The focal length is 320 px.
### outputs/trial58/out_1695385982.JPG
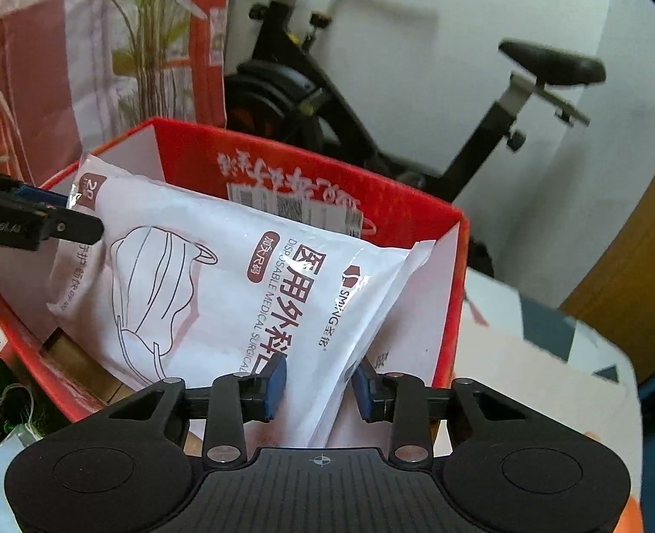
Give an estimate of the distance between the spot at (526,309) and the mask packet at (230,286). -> Somewhere around 366 millimeters.
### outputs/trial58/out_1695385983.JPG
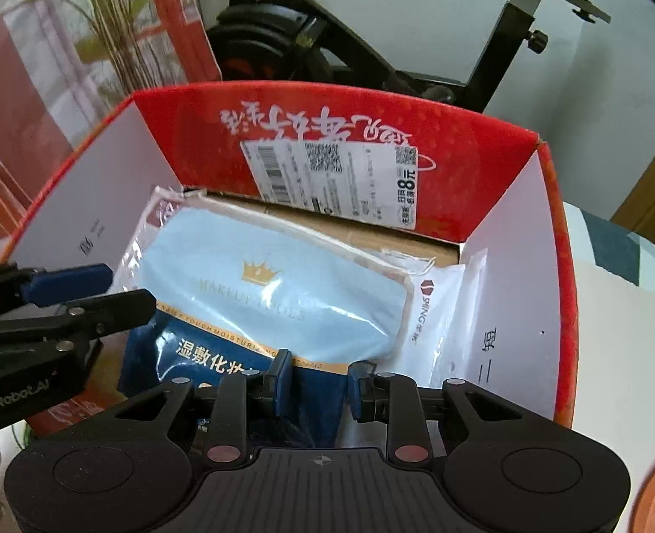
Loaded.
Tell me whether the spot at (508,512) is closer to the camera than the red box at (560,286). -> yes
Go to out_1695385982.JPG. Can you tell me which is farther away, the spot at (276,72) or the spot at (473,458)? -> The spot at (276,72), by depth.
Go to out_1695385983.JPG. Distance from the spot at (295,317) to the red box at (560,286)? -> Straight line: 120 millimeters.
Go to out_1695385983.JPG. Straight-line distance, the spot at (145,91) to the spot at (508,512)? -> Around 307 millimeters, point to point.
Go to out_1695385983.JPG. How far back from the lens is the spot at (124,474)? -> Depth: 40 millimeters.
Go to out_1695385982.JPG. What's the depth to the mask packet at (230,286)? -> Close to 153 millimeters.
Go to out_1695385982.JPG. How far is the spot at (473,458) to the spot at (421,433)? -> About 15 millimeters.
